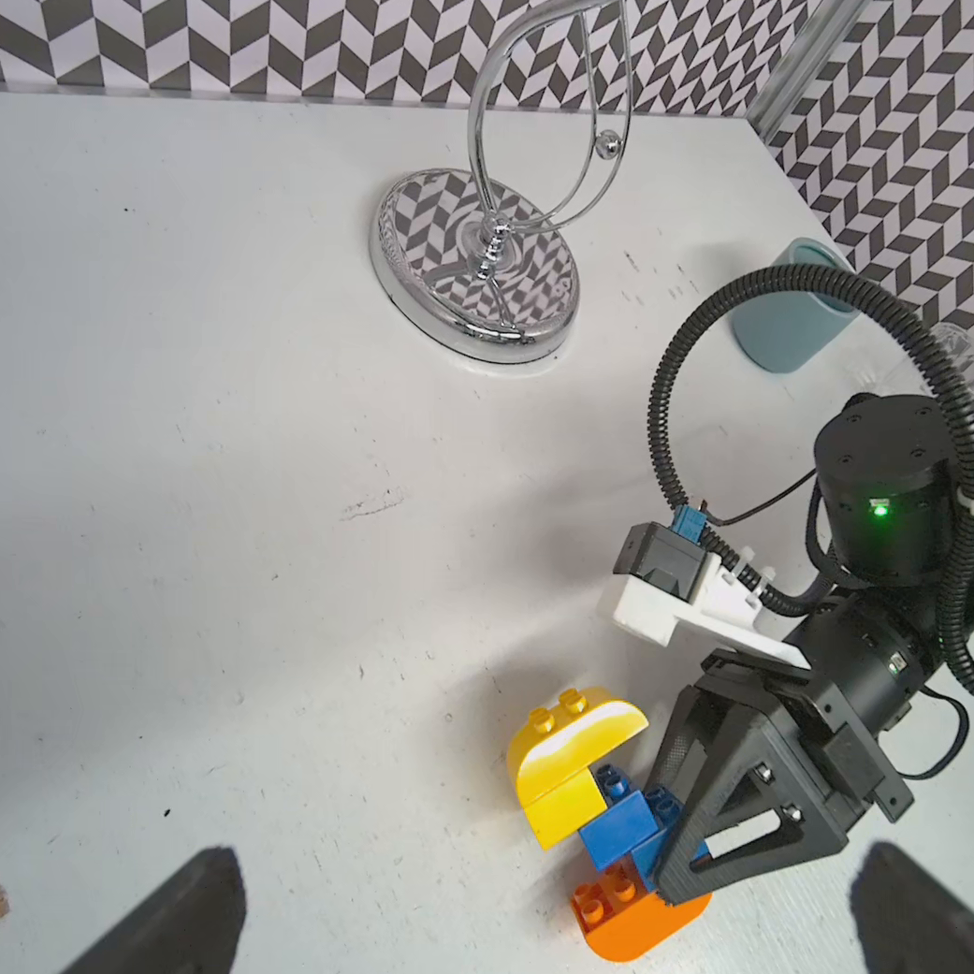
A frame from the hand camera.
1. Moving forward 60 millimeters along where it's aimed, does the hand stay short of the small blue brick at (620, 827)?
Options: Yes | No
Yes
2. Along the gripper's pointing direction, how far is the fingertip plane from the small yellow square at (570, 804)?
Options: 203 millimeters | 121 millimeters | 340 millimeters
121 millimeters
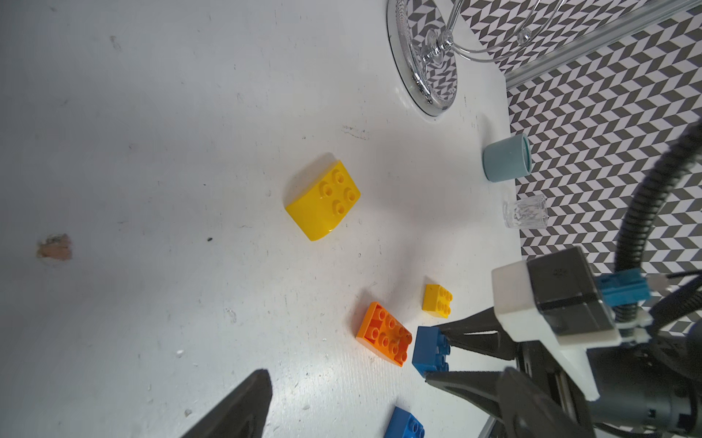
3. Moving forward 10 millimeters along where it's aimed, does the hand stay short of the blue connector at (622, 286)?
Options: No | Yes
Yes
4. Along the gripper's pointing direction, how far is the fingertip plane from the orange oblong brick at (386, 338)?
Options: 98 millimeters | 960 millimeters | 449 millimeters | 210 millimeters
98 millimeters
